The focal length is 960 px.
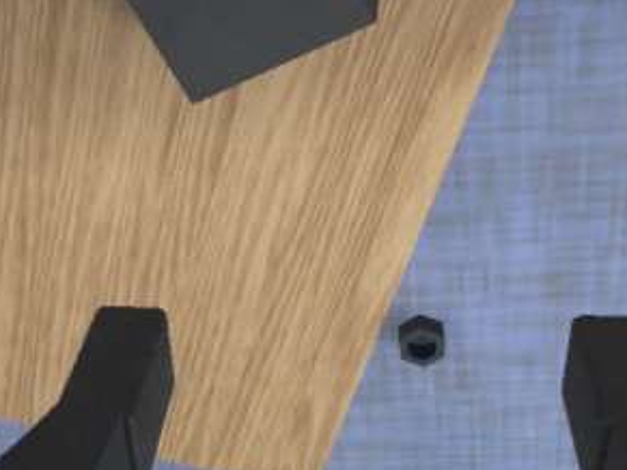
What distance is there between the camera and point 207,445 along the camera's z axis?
0.47m

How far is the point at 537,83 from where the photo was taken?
13.84 inches

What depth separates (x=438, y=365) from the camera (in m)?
0.43

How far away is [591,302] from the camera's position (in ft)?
1.32

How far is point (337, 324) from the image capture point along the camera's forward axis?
1.383ft

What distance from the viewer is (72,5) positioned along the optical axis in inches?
13.89

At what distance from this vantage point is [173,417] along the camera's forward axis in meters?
0.46

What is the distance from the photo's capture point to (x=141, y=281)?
1.373ft
